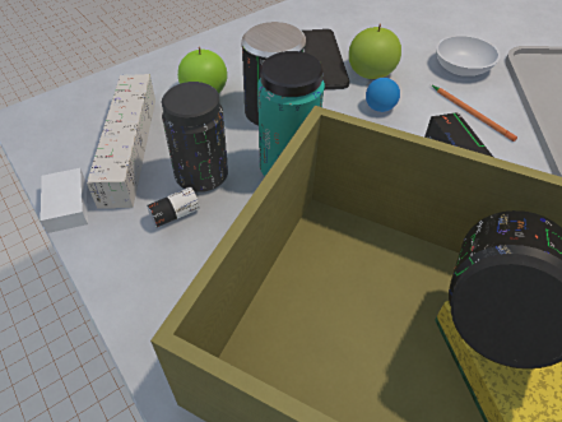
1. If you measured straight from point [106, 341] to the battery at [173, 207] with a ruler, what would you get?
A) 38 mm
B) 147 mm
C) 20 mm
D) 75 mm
B) 147 mm
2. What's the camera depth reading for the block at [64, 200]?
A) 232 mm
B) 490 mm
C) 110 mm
B) 490 mm
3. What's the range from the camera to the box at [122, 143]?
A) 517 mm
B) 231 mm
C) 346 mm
A) 517 mm
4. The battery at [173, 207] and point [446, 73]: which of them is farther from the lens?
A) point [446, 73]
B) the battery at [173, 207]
A) point [446, 73]
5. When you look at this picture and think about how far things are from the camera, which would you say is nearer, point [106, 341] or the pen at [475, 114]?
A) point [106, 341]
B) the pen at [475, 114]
A) point [106, 341]
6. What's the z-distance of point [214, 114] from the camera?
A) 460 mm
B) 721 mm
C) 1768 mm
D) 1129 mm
A) 460 mm
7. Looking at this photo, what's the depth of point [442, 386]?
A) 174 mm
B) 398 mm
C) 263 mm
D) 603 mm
B) 398 mm
